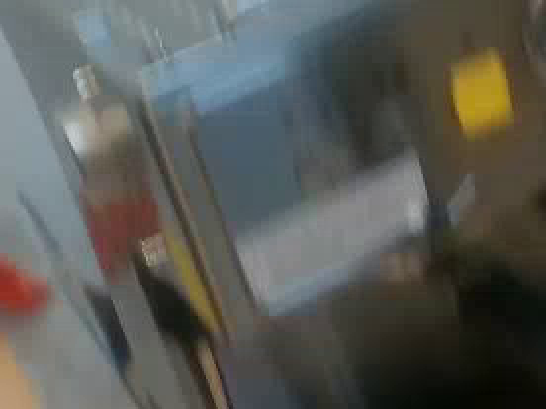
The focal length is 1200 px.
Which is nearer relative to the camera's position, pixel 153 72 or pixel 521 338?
pixel 153 72

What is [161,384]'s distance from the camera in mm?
621

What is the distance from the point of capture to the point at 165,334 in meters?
0.52

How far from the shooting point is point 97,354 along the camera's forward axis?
735 millimetres

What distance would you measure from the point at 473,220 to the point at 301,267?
0.218 feet

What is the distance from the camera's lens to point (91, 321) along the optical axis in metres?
0.75

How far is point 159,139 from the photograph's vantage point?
0.36m

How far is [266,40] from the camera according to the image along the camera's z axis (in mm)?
370

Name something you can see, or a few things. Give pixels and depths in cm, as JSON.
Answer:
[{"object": "espresso machine", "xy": [396, 159], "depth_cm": 39.8}]

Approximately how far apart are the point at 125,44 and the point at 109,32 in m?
0.02

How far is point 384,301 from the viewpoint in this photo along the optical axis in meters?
0.56

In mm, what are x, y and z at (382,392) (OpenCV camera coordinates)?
(53, 91, 579)

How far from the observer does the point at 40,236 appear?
84.3 centimetres

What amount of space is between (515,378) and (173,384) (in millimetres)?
171

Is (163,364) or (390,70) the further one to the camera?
(163,364)

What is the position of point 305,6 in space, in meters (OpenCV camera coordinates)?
(0.010, -0.062, 0.378)

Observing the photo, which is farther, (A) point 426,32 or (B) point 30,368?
(B) point 30,368

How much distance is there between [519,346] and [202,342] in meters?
0.18
